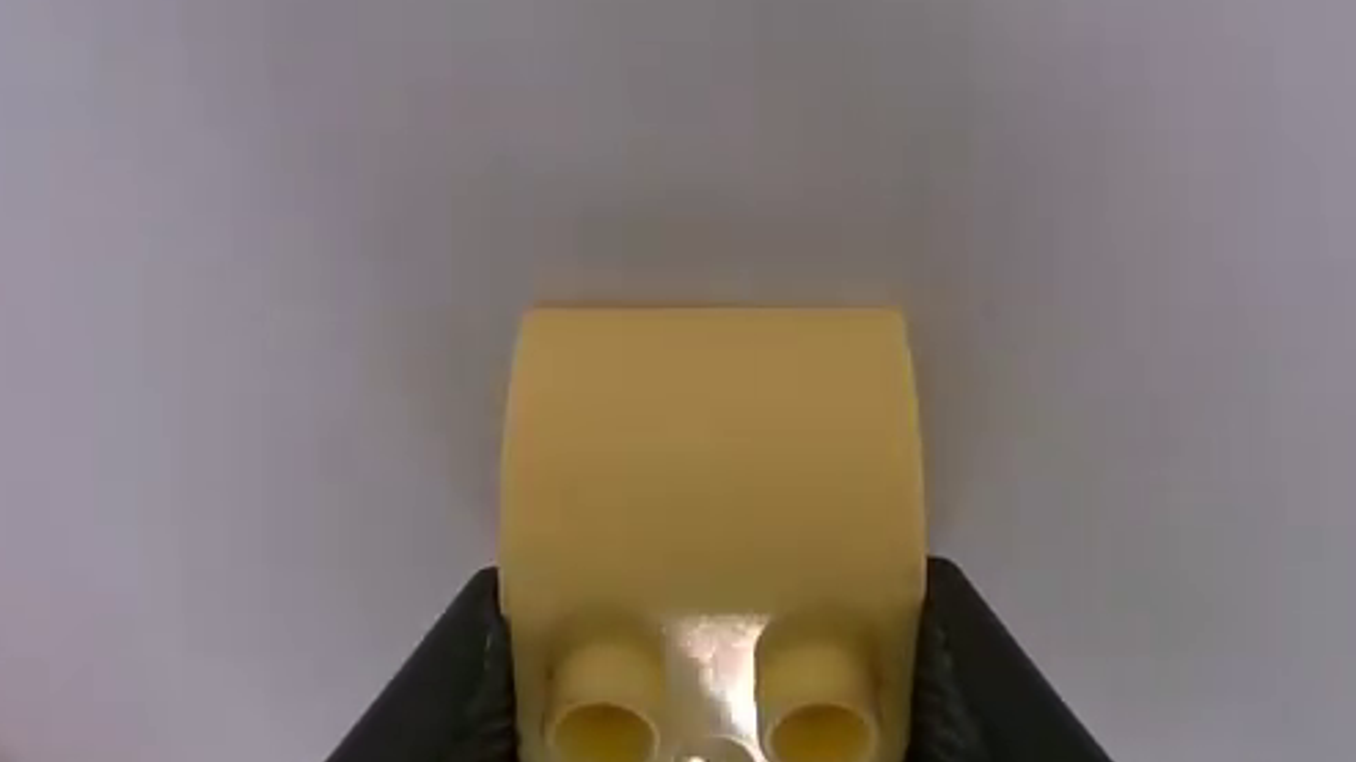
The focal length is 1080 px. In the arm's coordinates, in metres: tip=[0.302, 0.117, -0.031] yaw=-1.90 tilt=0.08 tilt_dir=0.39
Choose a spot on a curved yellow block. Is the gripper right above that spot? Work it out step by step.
Curved yellow block: pixel (711, 469)
Going straight down, the gripper lands at: (720, 625)
Offset right in the image ~ 0.000 m
Offset up in the image ~ 0.021 m
Image right, in the arm's axes = (cos(yaw), sin(yaw)) = (cos(-1.90), sin(-1.90)) = (-0.323, -0.946)
Image up, in the arm's axes = (-sin(yaw), cos(yaw)) = (0.946, -0.323)
Move = offset right * image right + offset up * image up = 0.000 * (-0.323, -0.946) + 0.021 * (0.946, -0.323) = (0.020, -0.007) m
Target = tip + move = (0.302, 0.117) + (0.020, -0.007) = (0.322, 0.110) m
Length of the move = sqrt(0.020**2 + (-0.007)**2) = 0.021 m
Lined up (within 0.02 m)? 0.021 >= 0.02, so no
